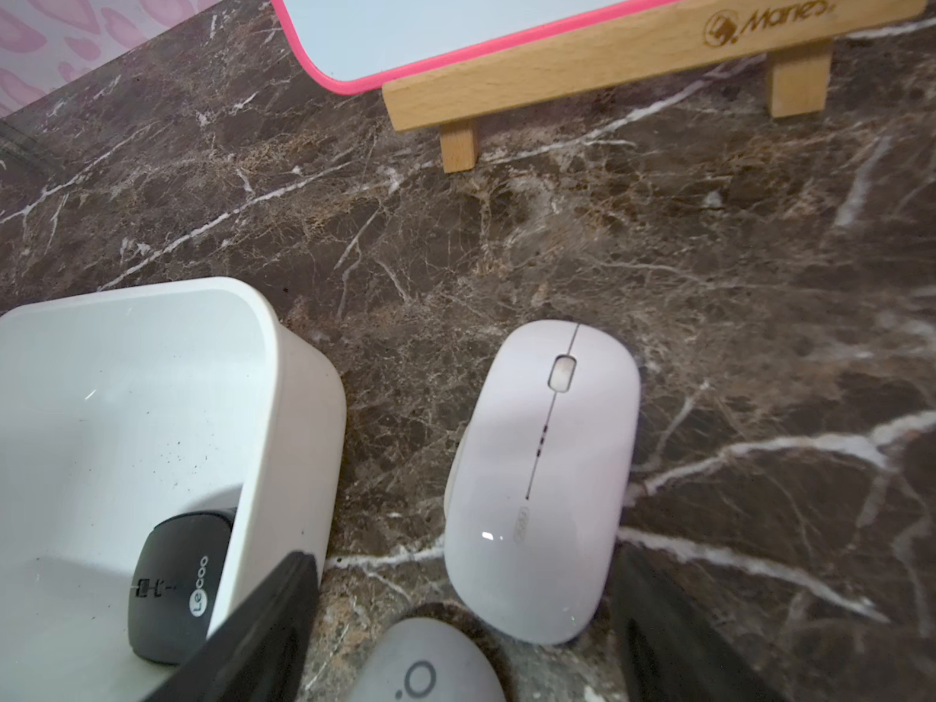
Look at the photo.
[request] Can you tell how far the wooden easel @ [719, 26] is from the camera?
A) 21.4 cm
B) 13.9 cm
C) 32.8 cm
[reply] B
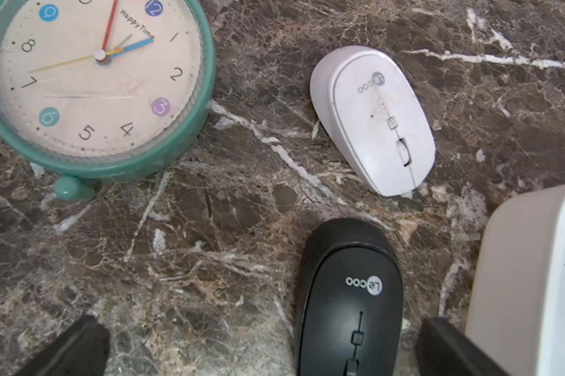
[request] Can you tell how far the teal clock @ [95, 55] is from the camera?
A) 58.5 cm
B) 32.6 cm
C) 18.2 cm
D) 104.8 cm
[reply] C
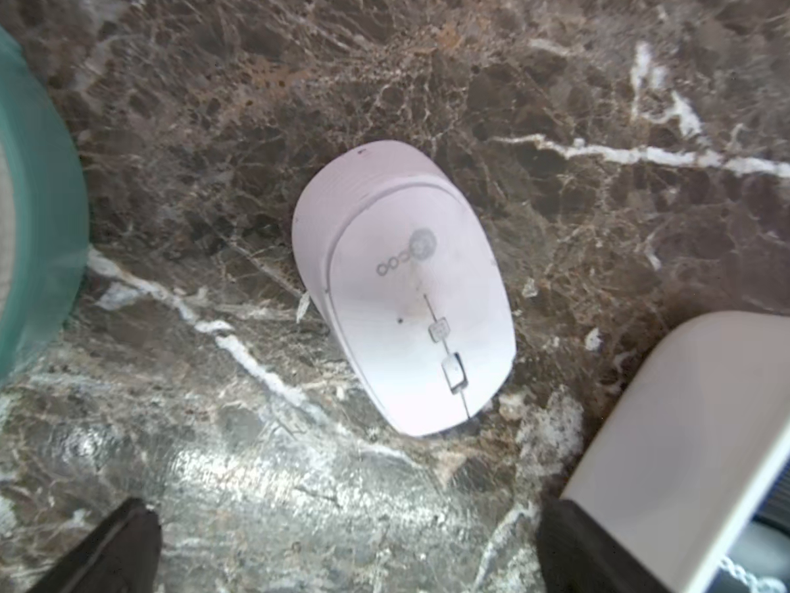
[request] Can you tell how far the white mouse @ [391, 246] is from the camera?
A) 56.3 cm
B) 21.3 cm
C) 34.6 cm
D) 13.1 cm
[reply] D
